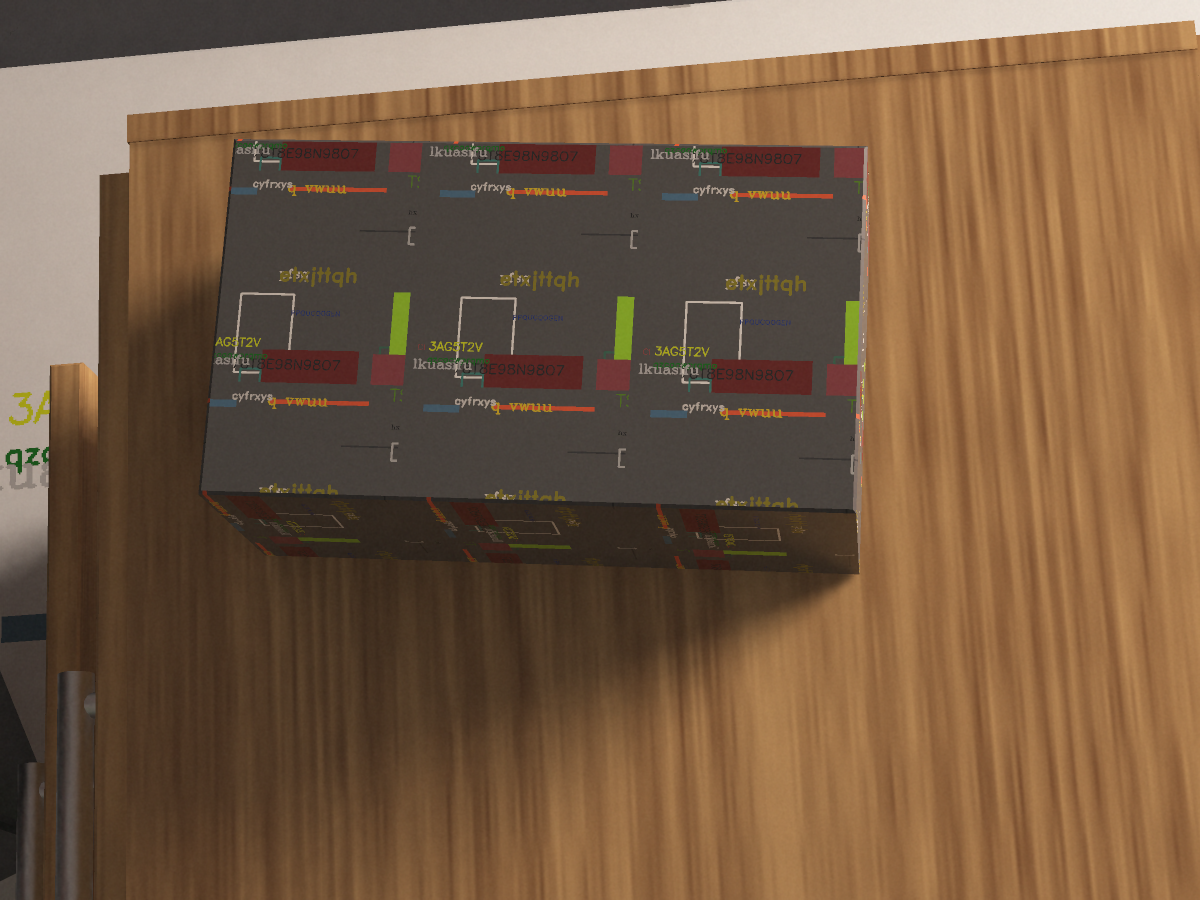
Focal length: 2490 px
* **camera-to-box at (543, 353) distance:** 59.3 centimeters.
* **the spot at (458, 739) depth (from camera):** 64.0 centimeters.
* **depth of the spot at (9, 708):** 100.3 centimeters.
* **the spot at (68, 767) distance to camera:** 73.5 centimeters.
